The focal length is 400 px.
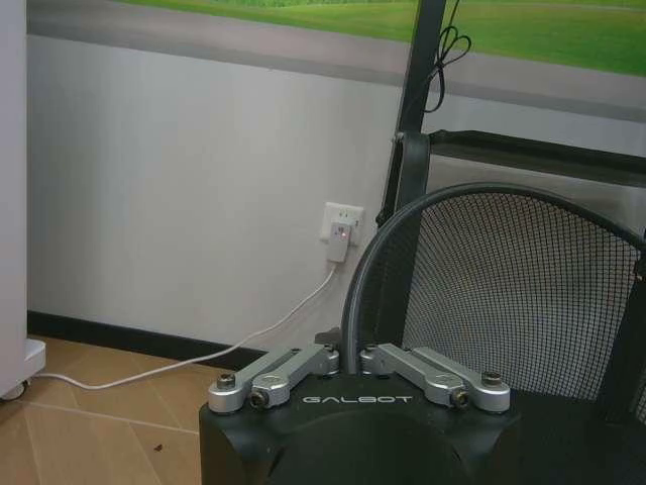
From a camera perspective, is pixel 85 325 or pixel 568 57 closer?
pixel 568 57

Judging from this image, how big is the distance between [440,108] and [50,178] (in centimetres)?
86.5

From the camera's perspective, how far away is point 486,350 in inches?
35.83

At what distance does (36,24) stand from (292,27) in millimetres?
535

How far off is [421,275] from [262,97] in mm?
511

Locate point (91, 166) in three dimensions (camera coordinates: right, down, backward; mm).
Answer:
(-516, -176, -880)

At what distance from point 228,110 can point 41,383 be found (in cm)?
66.6

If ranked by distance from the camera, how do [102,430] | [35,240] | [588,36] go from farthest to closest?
1. [35,240]
2. [588,36]
3. [102,430]

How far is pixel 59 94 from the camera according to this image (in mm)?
853

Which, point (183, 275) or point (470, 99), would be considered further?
point (183, 275)

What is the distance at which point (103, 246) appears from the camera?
91.5 centimetres

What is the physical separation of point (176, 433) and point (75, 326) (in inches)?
17.04

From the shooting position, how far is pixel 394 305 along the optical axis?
1.931ft

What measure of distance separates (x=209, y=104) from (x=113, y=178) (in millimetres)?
274

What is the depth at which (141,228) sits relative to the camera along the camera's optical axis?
0.901 meters

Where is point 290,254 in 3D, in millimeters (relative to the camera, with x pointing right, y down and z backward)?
(-75, 19, -891)

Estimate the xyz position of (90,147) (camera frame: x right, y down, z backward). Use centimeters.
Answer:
(-51.3, -21.6, -87.1)

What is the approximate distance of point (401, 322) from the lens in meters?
0.586

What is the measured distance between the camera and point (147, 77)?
0.835 metres

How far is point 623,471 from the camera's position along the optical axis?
665 millimetres

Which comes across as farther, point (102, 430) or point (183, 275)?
point (183, 275)

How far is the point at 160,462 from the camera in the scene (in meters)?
0.646

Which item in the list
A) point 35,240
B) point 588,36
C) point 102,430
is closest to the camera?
point 102,430
